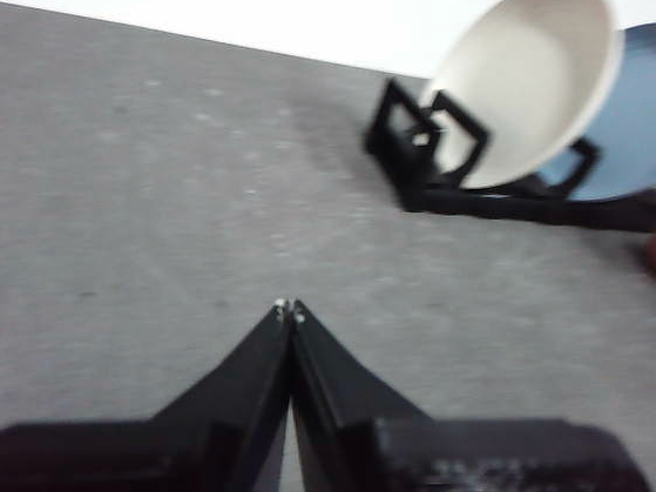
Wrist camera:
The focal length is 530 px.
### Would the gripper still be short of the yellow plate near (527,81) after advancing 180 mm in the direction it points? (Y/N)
Y

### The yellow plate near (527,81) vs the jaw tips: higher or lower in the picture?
higher

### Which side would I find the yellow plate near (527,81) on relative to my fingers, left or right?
right

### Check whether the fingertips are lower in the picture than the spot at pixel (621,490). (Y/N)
N

